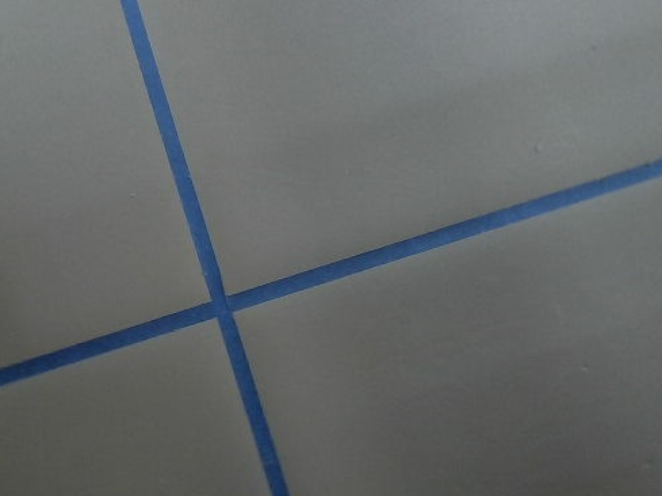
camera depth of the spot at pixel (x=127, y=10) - 14.6 in
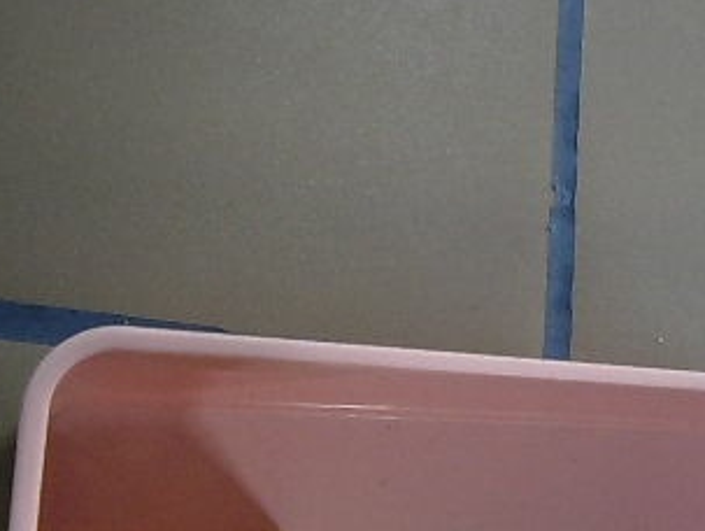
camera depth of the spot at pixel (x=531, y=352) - 13.4 in
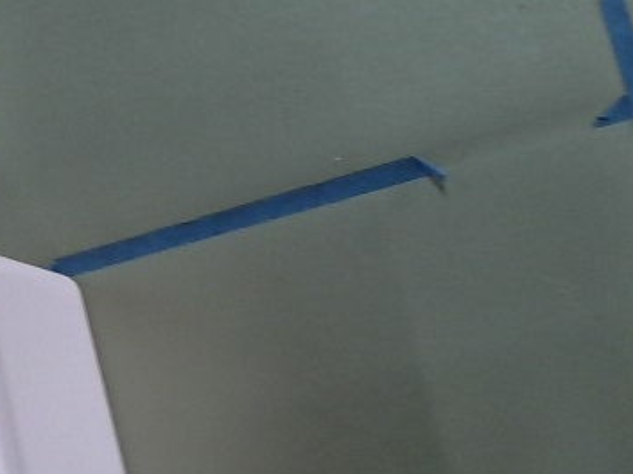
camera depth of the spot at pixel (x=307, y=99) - 14.1 in
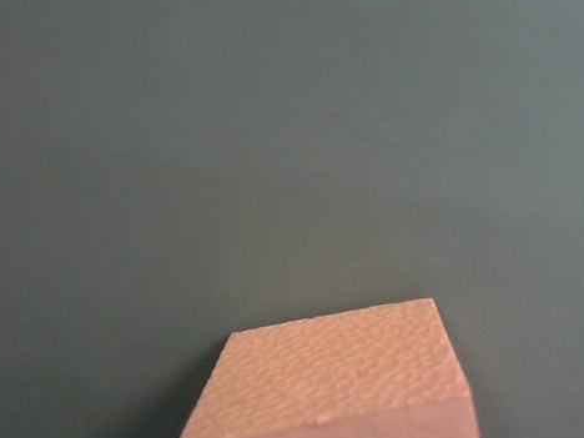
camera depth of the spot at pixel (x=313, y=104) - 6.3 in
